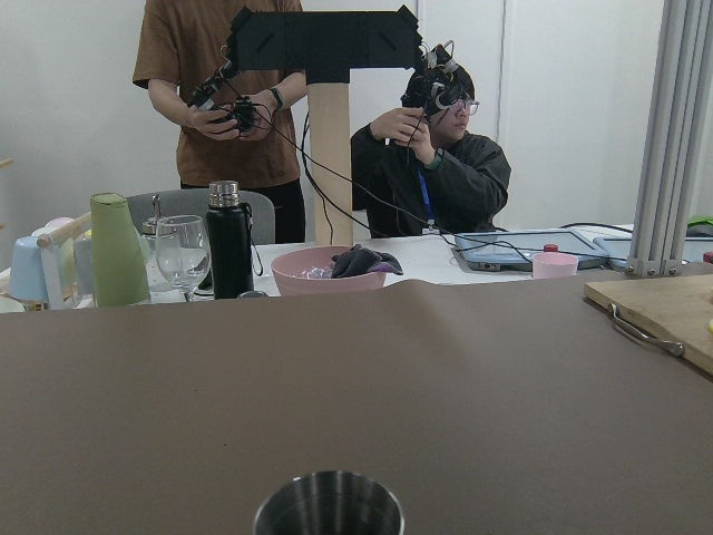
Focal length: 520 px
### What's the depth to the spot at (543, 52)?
About 2548 mm

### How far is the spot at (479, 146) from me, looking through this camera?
About 1603 mm

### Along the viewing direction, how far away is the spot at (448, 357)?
About 517 mm

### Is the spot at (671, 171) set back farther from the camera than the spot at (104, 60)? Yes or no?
No

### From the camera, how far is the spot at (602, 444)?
About 381 mm

